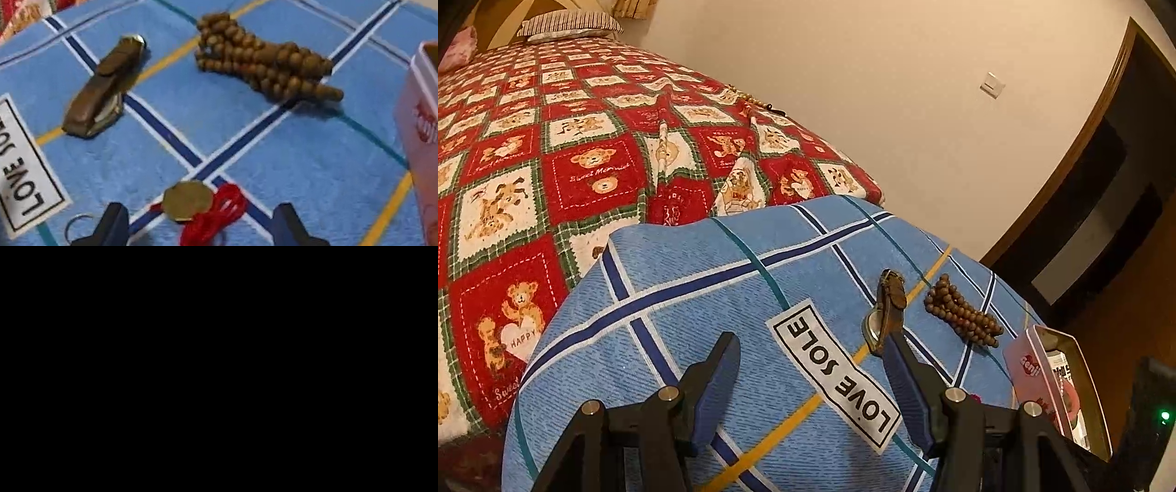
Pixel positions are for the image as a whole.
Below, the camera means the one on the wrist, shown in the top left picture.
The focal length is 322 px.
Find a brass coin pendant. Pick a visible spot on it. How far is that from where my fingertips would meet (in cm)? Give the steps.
Where the fingertips would meet: pixel (198, 217), depth ≈ 12.9 cm
Brass coin pendant: pixel (187, 200), depth ≈ 14.0 cm
Ahead = object depth − fingertip depth = 14.0 − 12.9 = 1.1 cm
Right of the fingertips ≈ -0.5 cm
Down from the fingertips ≈ -0.5 cm
Straight-line distance = √(ahead² + right² + down²) = √(1.1² + (-0.5)² + (-0.5)²) = 1.3 cm
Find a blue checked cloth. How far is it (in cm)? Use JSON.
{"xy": [310, 149], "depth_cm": 15.5}
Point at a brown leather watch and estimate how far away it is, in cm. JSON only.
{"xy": [106, 94], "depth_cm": 18.0}
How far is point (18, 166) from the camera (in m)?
0.158
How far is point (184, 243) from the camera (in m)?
0.120
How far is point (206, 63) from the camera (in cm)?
19.6
